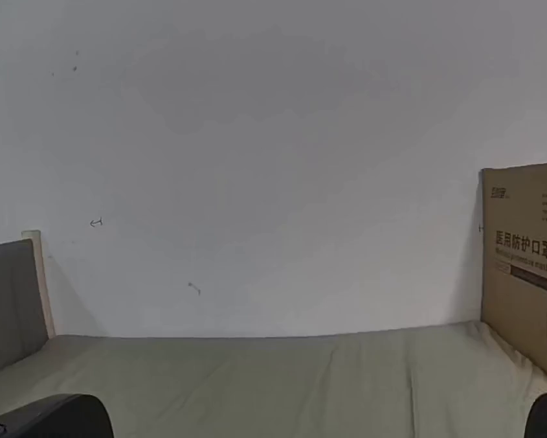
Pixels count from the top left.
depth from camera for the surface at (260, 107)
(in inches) 42.3 inches
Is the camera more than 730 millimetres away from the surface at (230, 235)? yes
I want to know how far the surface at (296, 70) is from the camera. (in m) 1.054 metres
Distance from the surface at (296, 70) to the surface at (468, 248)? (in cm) 77.1 centimetres
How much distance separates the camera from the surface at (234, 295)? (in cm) 112.3 centimetres
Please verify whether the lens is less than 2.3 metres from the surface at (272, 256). yes
